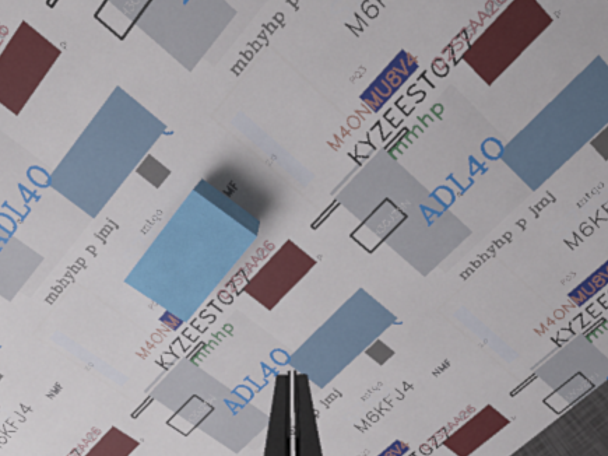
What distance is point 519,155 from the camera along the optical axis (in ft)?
0.673

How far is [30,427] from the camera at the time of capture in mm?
248

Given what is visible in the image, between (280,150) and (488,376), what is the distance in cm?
17.4

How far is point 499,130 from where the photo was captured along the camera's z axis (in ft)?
0.658

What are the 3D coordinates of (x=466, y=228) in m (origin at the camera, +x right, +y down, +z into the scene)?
(0.082, 0.000, 0.217)

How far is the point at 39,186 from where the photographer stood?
20.0 cm

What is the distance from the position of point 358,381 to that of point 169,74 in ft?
0.623

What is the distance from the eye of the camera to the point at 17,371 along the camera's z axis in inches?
9.25

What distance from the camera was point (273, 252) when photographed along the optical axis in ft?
0.712

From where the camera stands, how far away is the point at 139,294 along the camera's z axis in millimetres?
222

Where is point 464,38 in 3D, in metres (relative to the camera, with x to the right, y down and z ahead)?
(0.072, -0.085, 0.186)

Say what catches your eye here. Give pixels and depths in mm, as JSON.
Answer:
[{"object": "block", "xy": [193, 251], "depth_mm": 192}]

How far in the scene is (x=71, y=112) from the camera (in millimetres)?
189
